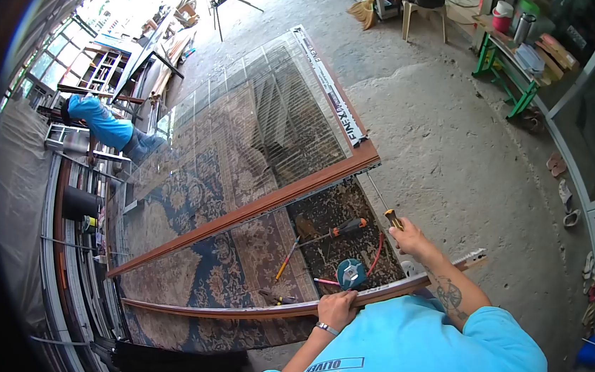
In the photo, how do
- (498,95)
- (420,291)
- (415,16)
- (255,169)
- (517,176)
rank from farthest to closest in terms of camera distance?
1. (415,16)
2. (498,95)
3. (517,176)
4. (255,169)
5. (420,291)

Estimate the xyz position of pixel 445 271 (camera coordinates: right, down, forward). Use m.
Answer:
(0.284, 0.175, 0.334)

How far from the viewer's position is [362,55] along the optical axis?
5.326 ft

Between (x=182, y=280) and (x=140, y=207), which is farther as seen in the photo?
(x=140, y=207)

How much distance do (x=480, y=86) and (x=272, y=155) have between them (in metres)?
1.659

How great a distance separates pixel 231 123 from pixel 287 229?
50.2cm

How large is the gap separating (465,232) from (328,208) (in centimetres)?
103.0

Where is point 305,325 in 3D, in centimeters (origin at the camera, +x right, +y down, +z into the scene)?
(1.0, 42.5, 56.6)

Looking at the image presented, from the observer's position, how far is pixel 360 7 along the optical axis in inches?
66.34

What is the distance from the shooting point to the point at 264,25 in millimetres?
2417

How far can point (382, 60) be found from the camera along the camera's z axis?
154.3 cm

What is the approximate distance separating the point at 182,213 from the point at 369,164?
79.5 centimetres

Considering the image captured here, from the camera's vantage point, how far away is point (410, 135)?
131.3 cm

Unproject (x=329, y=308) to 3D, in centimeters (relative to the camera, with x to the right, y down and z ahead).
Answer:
(6.3, 27.5, 43.3)

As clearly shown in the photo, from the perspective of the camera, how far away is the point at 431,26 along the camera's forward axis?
143.7cm

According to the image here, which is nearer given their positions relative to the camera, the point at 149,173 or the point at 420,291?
the point at 420,291

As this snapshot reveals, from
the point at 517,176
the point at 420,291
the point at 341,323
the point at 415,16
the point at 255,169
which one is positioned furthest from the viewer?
the point at 415,16

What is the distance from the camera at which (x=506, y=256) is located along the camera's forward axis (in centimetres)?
87.0

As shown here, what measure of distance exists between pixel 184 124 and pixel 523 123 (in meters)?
2.277

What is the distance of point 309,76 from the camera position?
0.789 metres

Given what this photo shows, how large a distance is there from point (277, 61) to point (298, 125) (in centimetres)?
38.5

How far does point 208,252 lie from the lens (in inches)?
30.16
